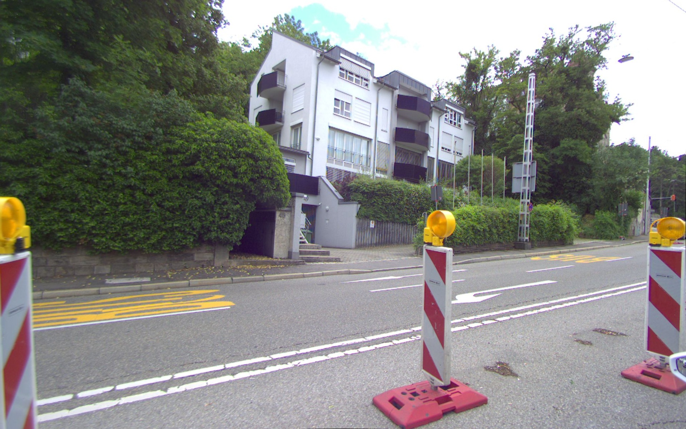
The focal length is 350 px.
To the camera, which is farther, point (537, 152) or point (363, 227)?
point (537, 152)

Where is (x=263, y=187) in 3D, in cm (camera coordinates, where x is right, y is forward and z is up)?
(-239, 1023, 84)

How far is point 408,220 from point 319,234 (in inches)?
225

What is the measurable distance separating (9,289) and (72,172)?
2634 mm

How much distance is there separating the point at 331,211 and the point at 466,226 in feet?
28.1

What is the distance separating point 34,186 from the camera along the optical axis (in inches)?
307

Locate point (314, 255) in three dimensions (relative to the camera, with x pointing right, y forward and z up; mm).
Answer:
(-1103, 12706, -1315)

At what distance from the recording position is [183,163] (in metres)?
9.44

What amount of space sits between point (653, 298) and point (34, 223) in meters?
11.1

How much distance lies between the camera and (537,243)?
20759mm

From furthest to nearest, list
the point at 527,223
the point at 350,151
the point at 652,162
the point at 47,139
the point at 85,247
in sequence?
the point at 652,162
the point at 350,151
the point at 527,223
the point at 85,247
the point at 47,139

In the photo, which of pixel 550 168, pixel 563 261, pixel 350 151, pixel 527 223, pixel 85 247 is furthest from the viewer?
pixel 550 168

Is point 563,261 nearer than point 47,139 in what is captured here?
No

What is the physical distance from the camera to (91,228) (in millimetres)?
8504

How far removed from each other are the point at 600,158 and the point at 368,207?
80.3 ft

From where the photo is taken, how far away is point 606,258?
1391 centimetres

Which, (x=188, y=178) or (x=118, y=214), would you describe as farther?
(x=188, y=178)

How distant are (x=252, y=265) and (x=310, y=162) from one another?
1538 cm

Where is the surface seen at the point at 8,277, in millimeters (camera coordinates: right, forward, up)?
(-7694, 8035, -1318)

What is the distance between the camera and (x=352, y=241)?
20545 millimetres

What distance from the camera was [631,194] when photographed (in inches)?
1331

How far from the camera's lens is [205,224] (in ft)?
32.4

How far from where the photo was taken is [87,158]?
853 centimetres
